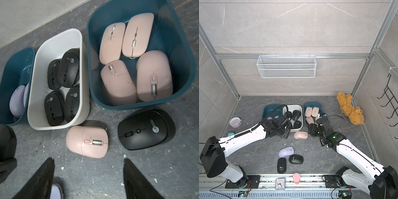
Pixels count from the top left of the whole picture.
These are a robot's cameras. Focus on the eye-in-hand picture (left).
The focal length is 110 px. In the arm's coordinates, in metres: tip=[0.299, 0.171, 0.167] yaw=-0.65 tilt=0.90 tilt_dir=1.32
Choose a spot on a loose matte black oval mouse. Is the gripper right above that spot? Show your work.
Loose matte black oval mouse: pixel (146, 129)
Going straight down, the gripper lands at: (123, 151)
Error right in the picture: about 0.048 m
Error up in the picture: about 0.036 m
Picture right, in the arm's axes = (cos(yaw), sin(yaw)) = (cos(-0.65), sin(-0.65)) = (0.796, -0.605)
Picture up, in the arm's axes = (-sin(yaw), cos(yaw)) = (0.605, 0.796)
Move = error right * picture right + error up * picture up = 0.048 * (0.796, -0.605) + 0.036 * (0.605, 0.796) = (0.060, 0.000) m
New position = tip + move = (0.299, 0.171) + (0.060, 0.000) = (0.359, 0.171) m
Distance to move = sqrt(0.060^2 + 0.000^2) = 0.060 m
Lined up (within 0.02 m)? 0.060 >= 0.02, so no
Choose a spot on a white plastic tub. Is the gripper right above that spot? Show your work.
White plastic tub: pixel (56, 41)
Going straight down, the gripper lands at: (123, 151)
Error right in the picture: about -0.155 m
Error up in the picture: about 0.275 m
Picture right, in the arm's axes = (cos(yaw), sin(yaw)) = (cos(-0.65), sin(-0.65)) = (0.796, -0.605)
Picture up, in the arm's axes = (-sin(yaw), cos(yaw)) = (0.605, 0.796)
Move = error right * picture right + error up * picture up = -0.155 * (0.796, -0.605) + 0.275 * (0.605, 0.796) = (0.043, 0.313) m
New position = tip + move = (0.299, 0.171) + (0.043, 0.313) = (0.342, 0.484) m
Distance to move = sqrt(0.043^2 + 0.313^2) = 0.316 m
Lined up (within 0.02 m)? 0.316 >= 0.02, so no
